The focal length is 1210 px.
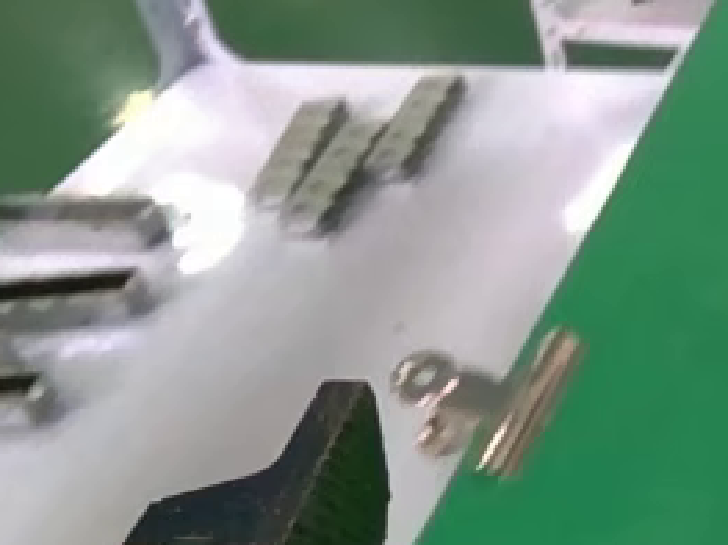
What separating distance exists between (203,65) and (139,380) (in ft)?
1.127

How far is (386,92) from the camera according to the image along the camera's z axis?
853 millimetres

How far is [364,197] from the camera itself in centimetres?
76.3

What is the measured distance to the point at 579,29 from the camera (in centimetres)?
147.4

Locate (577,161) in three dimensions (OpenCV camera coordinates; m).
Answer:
(0.130, -0.068, 0.735)

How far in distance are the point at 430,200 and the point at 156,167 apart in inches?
8.04

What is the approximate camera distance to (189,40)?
3.079 ft

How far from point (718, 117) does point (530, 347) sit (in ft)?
0.547

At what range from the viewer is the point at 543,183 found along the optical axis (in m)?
0.724

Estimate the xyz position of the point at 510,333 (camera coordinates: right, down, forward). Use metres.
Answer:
(0.076, 0.031, 0.627)

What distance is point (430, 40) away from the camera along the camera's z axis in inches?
89.45

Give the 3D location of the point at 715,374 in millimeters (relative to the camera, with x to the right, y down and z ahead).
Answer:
(125, 36, 418)

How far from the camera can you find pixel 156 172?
84.2cm

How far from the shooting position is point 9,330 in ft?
2.401

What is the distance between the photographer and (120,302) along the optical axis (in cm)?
71.6
